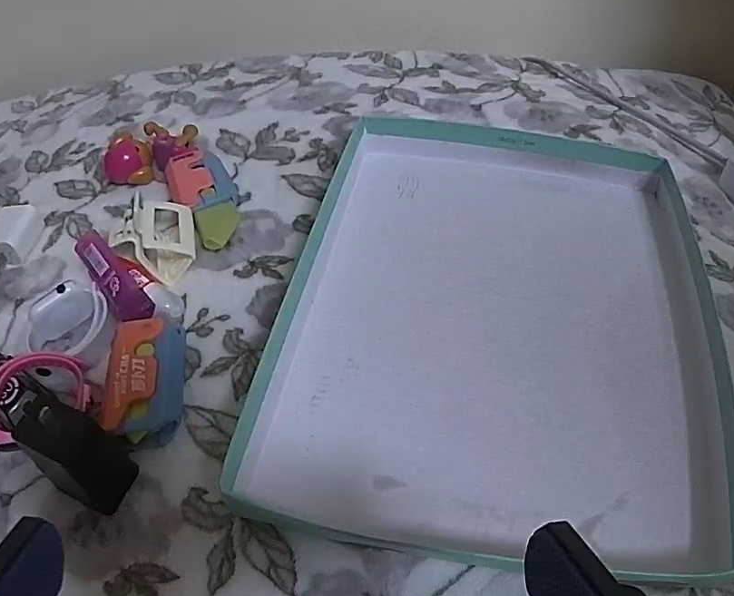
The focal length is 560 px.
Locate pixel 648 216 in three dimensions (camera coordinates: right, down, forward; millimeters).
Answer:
(203, -62, 364)

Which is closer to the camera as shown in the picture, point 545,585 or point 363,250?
point 545,585

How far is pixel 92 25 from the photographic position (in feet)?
1.841

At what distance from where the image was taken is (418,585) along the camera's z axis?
21.1 centimetres

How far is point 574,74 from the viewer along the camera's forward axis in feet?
1.705

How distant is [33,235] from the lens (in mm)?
373

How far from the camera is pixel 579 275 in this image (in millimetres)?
325

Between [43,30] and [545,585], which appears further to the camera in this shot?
[43,30]

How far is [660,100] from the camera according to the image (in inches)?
19.49

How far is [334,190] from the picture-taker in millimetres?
345

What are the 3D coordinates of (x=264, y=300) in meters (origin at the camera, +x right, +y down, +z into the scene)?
(-0.060, 0.001, 0.325)

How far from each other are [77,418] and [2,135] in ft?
1.611

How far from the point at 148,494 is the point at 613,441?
22.9 centimetres

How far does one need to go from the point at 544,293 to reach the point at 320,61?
36.7 cm

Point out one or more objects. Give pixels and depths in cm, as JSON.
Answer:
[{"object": "teal tray", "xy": [492, 355], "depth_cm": 28.7}, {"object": "cream hair clip", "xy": [157, 237], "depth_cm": 32.3}, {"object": "pink ball toy", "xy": [127, 161], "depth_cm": 39.9}, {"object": "black charger block", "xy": [79, 459], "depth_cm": 20.9}, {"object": "white watch", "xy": [66, 318], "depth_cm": 30.6}, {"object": "white plug", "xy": [7, 236], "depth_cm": 35.0}]

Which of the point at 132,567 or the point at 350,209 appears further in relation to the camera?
the point at 350,209

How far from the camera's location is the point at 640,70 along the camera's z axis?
0.540 meters

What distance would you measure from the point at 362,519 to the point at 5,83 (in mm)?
732
